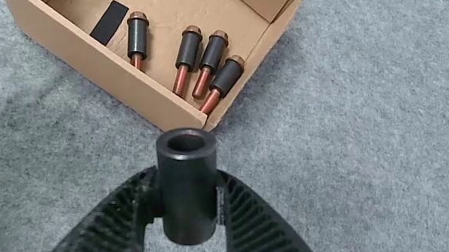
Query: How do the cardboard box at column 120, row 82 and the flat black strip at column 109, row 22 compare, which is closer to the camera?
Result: The cardboard box
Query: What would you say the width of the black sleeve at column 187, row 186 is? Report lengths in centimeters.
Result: Roughly 2.0 cm
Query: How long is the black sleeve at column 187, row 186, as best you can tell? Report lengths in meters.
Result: Roughly 0.043 m
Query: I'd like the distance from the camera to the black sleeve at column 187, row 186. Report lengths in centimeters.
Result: Roughly 12.0 cm
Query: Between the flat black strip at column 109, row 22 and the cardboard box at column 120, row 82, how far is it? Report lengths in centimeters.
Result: Roughly 8.8 cm
